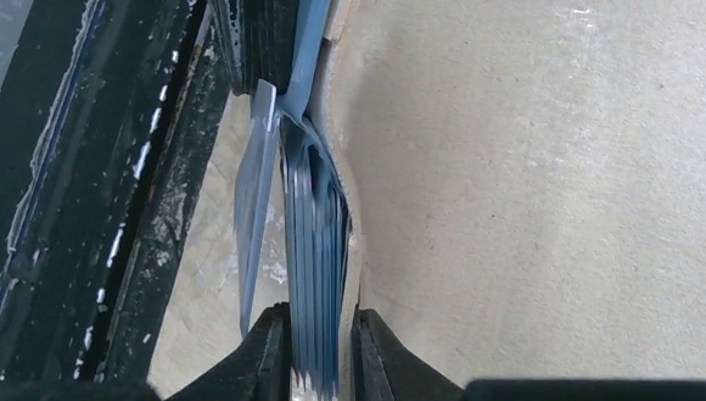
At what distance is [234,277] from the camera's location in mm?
237

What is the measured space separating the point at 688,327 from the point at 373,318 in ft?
0.41

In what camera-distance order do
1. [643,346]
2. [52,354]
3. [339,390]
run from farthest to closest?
[52,354] > [643,346] > [339,390]

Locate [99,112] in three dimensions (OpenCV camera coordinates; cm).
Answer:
(-13.6, -4.7, 27.5)

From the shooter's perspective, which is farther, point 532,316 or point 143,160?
point 143,160

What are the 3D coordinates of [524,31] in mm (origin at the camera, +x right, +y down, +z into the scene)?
(71, -71, 223)

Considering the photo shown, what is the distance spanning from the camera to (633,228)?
0.642 feet

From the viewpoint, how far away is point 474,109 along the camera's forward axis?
22.2 centimetres

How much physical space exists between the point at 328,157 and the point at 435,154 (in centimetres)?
11.0

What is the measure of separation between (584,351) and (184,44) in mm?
232

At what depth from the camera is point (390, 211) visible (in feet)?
0.73

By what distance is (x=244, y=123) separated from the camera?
253 mm

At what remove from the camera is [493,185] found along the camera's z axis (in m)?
0.21

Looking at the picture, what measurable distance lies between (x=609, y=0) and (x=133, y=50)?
0.753 feet

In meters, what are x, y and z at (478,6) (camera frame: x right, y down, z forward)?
(0.054, -0.084, 0.232)

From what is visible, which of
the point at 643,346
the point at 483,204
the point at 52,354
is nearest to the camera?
the point at 643,346

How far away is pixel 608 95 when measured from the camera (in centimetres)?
20.8

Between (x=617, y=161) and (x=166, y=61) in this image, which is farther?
(x=166, y=61)

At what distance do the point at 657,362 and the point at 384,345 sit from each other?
0.13 m

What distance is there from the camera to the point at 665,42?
206 millimetres

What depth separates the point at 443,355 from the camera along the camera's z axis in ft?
0.67

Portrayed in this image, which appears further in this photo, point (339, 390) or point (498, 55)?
point (498, 55)

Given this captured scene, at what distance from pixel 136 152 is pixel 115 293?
2.79 inches
